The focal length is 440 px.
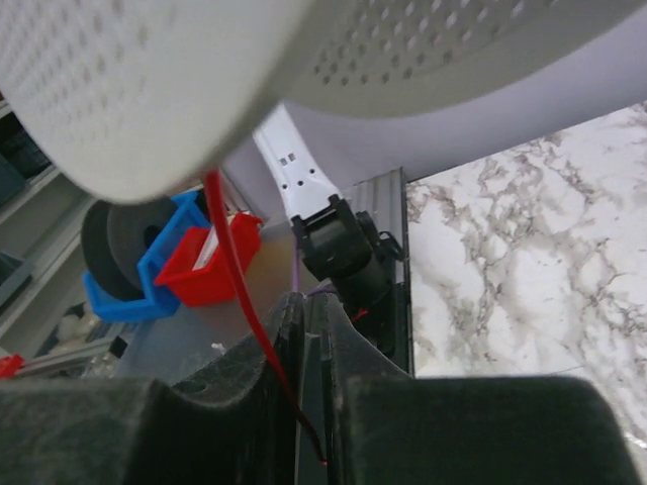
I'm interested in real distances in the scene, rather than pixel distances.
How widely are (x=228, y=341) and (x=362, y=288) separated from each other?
0.233 metres

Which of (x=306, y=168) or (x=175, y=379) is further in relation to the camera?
(x=175, y=379)

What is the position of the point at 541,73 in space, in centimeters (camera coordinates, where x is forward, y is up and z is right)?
(63.9, 25.0, 32.1)

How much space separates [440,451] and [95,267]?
0.772 meters

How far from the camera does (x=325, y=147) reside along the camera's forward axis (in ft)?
2.533

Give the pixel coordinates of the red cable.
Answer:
[234,263]

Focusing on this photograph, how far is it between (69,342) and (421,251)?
2.087m

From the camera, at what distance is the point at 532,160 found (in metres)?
0.621

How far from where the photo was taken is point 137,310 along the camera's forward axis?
2.466 ft

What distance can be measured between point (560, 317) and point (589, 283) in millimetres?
49

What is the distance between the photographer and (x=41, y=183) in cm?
198.8

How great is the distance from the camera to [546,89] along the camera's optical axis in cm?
65.1

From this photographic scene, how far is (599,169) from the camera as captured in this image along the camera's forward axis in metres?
0.543

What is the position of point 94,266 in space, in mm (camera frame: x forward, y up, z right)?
(704, -38, -368)

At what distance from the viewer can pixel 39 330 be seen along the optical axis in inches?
82.54

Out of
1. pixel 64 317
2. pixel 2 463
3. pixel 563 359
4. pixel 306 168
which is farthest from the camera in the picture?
pixel 64 317

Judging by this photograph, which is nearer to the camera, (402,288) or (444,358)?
(444,358)

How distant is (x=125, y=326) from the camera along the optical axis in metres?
0.810
